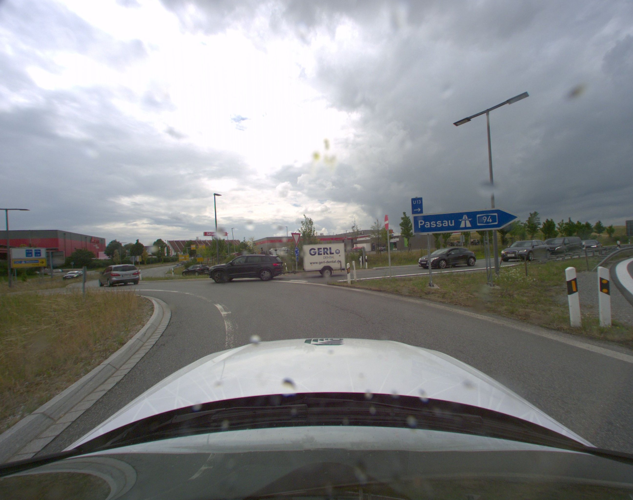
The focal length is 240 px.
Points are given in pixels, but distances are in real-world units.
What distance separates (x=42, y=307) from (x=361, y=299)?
359 inches

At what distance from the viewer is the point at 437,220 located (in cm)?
895

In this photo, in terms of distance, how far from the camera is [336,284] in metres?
11.0

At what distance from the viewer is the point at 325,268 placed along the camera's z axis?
14.8m

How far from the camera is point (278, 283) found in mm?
12808

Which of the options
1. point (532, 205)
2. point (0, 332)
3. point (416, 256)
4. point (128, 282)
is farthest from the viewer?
point (416, 256)

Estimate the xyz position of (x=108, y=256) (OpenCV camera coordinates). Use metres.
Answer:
(-71.32, 2.66, 79.40)

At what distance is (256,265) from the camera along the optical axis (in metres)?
14.5

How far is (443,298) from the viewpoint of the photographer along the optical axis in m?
6.93

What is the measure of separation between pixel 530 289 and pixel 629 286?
248 centimetres

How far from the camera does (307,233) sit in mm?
33062

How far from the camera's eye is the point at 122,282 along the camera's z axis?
16.9m

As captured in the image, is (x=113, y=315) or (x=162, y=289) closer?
(x=113, y=315)

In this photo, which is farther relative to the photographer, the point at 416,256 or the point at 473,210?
the point at 416,256

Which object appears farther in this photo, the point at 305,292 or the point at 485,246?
the point at 485,246

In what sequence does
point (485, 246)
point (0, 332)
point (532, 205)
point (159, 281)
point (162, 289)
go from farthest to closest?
point (485, 246), point (159, 281), point (162, 289), point (532, 205), point (0, 332)

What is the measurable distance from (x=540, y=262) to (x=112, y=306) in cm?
2146

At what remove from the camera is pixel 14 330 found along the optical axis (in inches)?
191

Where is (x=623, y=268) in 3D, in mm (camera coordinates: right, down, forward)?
(13764, 881, 10772)

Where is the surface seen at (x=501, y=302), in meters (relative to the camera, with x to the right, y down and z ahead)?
(4.65, 1.37, 6.12)

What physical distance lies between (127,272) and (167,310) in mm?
14362

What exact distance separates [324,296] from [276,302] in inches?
62.7

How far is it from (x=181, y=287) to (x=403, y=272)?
12.7 metres
